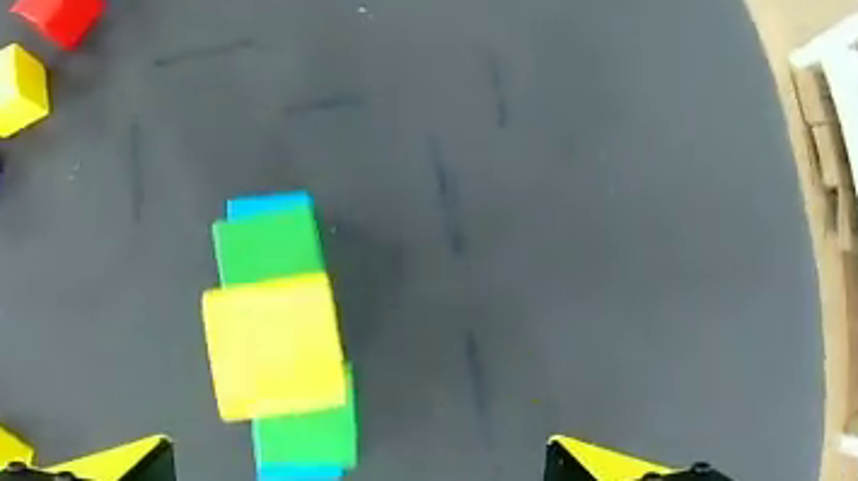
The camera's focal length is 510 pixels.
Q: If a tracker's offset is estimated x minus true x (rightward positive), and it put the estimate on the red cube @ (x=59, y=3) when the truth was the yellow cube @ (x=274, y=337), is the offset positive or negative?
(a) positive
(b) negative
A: (b) negative
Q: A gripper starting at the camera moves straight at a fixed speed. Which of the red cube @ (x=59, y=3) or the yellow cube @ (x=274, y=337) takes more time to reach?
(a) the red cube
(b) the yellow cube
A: (a) the red cube
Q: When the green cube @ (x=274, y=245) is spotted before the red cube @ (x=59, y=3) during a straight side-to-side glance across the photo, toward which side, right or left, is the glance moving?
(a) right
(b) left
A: (b) left
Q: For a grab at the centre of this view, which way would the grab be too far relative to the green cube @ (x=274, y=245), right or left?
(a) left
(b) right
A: (b) right
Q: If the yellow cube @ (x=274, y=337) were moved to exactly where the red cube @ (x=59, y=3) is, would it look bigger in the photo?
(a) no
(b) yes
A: (a) no
